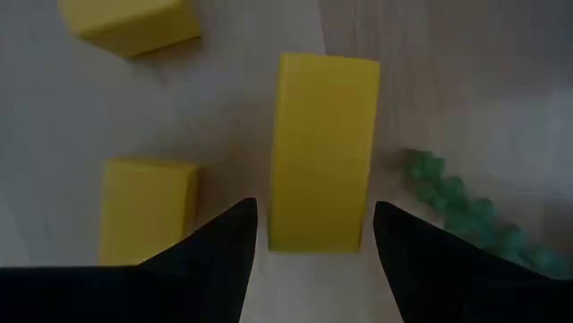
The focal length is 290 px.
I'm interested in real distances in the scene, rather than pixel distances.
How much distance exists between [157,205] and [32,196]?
5.5cm

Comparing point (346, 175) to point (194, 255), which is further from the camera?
point (346, 175)

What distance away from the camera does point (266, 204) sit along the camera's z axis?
0.117m

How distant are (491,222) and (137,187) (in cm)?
14.3

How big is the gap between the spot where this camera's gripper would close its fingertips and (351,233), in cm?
2.2

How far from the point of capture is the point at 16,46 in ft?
0.329

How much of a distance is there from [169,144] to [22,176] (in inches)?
2.17

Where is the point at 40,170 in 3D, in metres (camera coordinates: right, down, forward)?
(-0.093, 0.003, 0.107)

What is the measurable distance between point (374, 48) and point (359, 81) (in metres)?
0.039

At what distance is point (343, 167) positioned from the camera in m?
0.086

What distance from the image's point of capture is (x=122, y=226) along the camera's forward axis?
0.095 meters

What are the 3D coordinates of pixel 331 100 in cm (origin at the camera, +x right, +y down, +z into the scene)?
(1.2, -1.7, 8.2)

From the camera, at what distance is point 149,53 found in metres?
0.105

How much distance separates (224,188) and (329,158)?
4.9 cm

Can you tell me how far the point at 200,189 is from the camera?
114mm

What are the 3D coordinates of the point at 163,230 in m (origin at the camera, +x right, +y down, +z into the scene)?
(-0.042, 0.022, 0.096)

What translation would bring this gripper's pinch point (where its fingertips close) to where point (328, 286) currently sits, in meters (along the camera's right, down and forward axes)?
(0.006, 0.035, 0.016)

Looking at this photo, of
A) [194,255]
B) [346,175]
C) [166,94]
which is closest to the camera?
[194,255]

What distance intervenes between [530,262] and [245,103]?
13.7cm

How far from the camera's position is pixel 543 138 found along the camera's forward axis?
12.4cm

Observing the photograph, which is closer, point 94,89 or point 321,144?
point 321,144

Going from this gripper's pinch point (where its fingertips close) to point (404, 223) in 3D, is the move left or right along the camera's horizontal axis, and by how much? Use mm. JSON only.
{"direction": "right", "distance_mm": 23}

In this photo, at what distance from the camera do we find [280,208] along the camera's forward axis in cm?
8.6

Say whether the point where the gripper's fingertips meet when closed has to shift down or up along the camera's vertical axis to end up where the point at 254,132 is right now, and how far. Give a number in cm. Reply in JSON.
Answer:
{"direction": "up", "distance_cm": 3.0}

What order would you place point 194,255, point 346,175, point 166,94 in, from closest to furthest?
point 194,255 < point 346,175 < point 166,94

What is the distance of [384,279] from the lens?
127mm

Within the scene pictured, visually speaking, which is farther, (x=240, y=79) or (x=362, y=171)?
(x=240, y=79)
